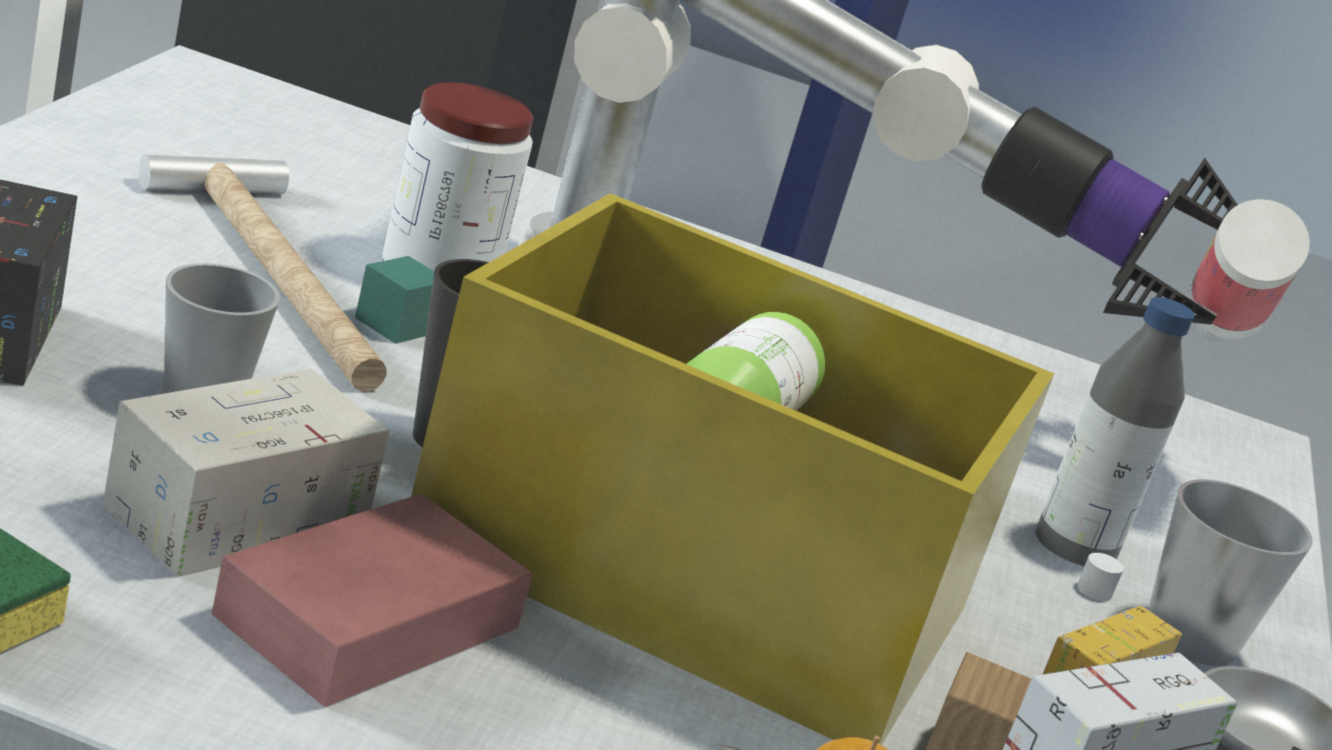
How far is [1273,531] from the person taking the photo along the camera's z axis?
1.30 m

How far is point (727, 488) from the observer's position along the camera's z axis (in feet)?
3.52

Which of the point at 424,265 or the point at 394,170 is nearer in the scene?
the point at 424,265

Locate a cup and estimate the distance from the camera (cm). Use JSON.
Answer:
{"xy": [212, 333], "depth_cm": 119.4}

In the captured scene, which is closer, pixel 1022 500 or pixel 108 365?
pixel 108 365

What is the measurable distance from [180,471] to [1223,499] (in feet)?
2.20

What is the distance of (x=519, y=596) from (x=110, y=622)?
21.6 centimetres

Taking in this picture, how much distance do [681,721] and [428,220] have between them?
1.661 feet

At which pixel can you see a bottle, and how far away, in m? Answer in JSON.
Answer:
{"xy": [1248, 267], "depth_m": 1.370}

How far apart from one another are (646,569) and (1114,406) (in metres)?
0.38

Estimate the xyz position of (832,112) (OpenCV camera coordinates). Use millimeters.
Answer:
(270, -427, 3259)

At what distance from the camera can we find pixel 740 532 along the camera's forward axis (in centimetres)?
107.8

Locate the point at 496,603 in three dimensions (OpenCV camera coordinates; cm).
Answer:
(-9.2, 12.4, 108.2)

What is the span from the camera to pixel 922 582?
3.430ft

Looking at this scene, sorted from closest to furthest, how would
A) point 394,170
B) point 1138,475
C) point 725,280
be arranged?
point 725,280, point 1138,475, point 394,170

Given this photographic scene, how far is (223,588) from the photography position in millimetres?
1038

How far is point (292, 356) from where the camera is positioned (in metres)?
1.33

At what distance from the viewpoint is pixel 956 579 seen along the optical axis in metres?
1.13

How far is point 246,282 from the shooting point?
1246 millimetres
